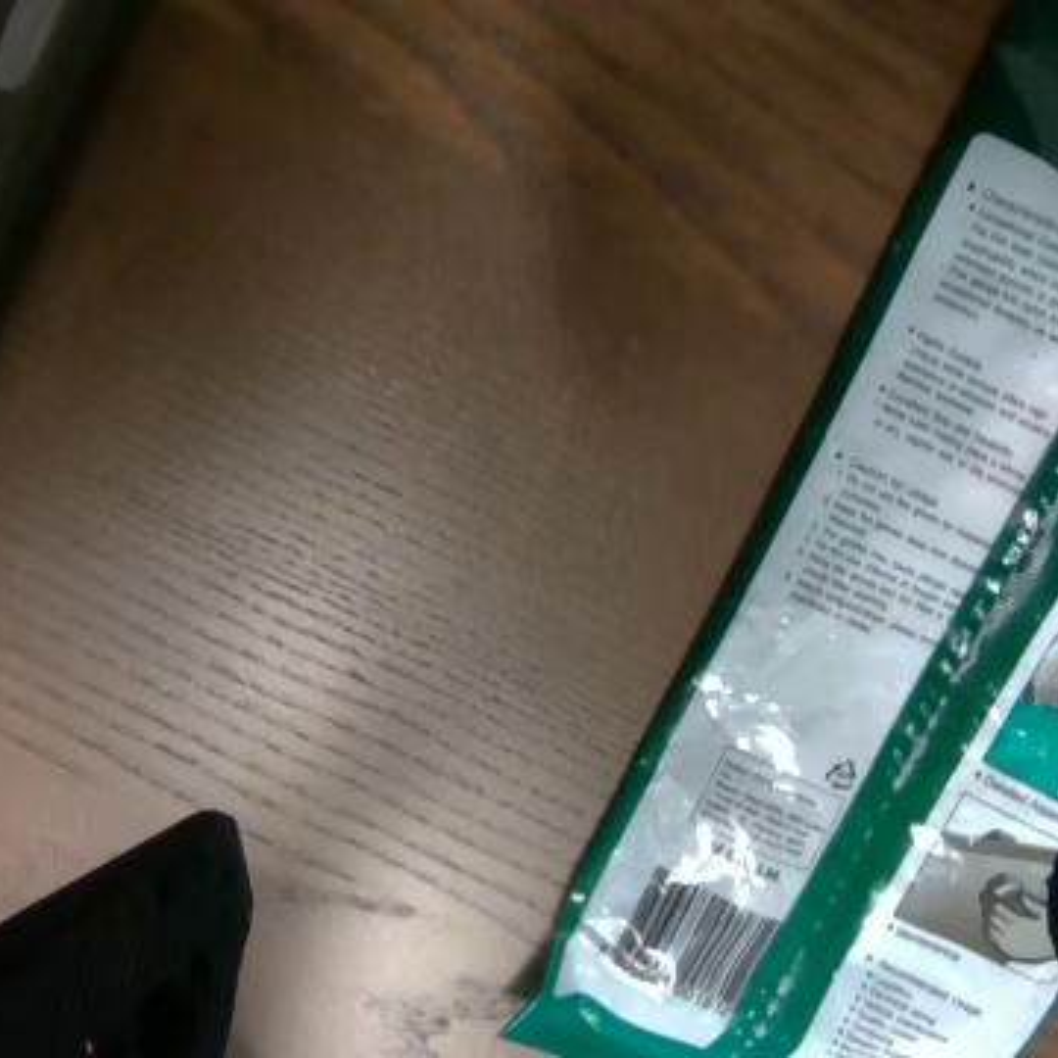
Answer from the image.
How far is the printed barcode at (x=692, y=944) from where the picture was taken?
Around 25.1 centimeters.
Looking at the printed barcode at (x=692, y=944), how wide is it?
Around 3.6 centimeters.
